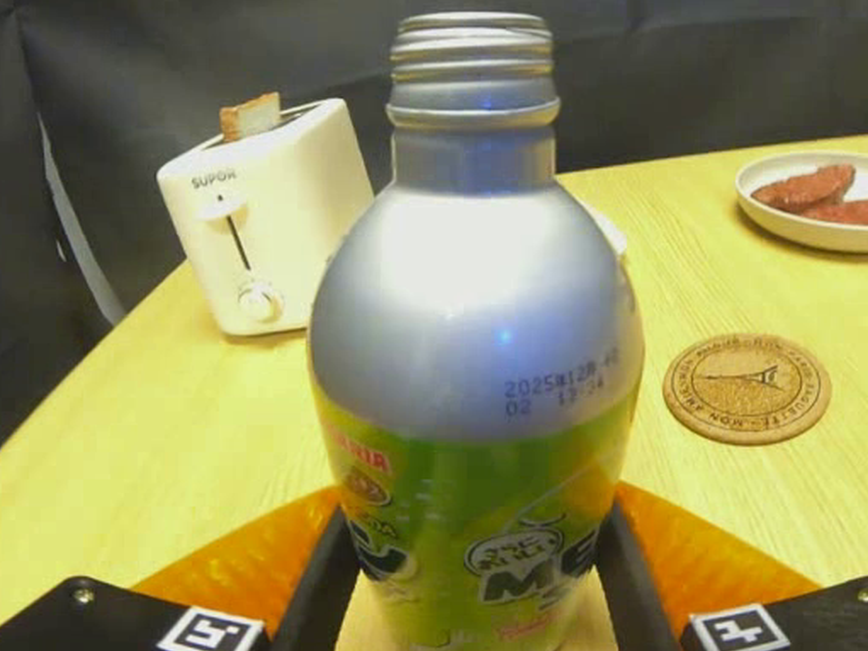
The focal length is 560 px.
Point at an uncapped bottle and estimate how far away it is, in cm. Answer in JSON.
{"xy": [474, 350], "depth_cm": 8.0}
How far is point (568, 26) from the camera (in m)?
0.58
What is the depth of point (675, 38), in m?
0.58
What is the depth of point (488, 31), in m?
0.08
